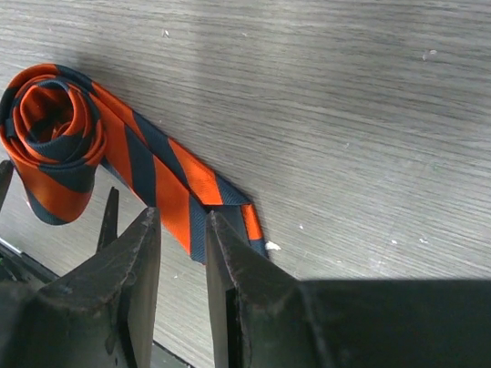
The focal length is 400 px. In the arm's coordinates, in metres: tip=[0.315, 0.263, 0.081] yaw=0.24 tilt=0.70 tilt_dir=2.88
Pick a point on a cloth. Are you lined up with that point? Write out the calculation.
Cloth: at (72, 129)
Spot straight below the gripper: (264, 146)
Error right in the image ≈ -0.094 m
Error up in the image ≈ -0.001 m
Image right, in the arm's axes = (cos(yaw), sin(yaw)) = (cos(0.24), sin(0.24)) = (0.971, 0.238)
Image up, in the arm's axes = (-sin(yaw), cos(yaw)) = (-0.238, 0.971)
Move = error right × image right + error up × image up = -0.094 × (0.971, 0.238) + (-0.001) × (-0.238, 0.971) = (-0.091, -0.023) m
Target = tip + move = (0.315, 0.263) + (-0.091, -0.023) = (0.224, 0.240) m
Length of the move = √((-0.091)² + (-0.023)²) = 0.094 m
Lined up (within 0.02 m)? 0.094 ≥ 0.02, so no
